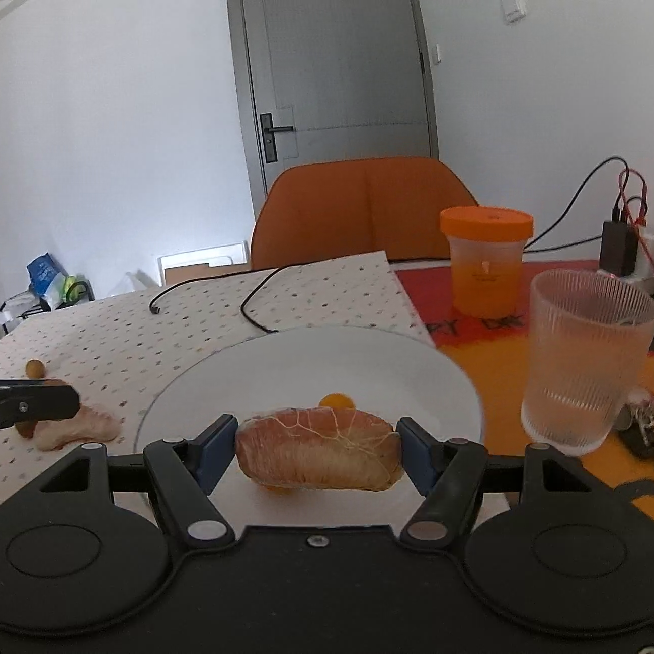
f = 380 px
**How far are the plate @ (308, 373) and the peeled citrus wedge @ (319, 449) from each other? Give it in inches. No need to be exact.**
The distance is about 6 in.

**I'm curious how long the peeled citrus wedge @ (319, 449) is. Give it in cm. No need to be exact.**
It's 6 cm long.

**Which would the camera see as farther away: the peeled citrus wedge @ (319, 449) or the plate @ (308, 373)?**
I think the plate.

